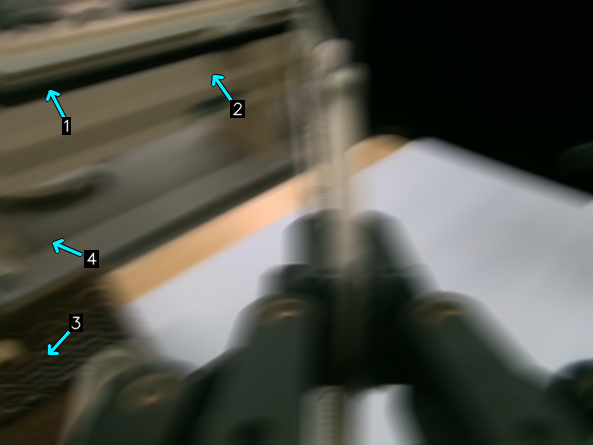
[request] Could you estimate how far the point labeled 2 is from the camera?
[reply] 1.60 m
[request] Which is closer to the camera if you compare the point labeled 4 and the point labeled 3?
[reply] the point labeled 3
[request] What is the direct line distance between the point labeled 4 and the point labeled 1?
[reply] 0.83 m
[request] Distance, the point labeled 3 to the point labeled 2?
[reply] 1.41 m
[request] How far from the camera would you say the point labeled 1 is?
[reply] 0.96 m
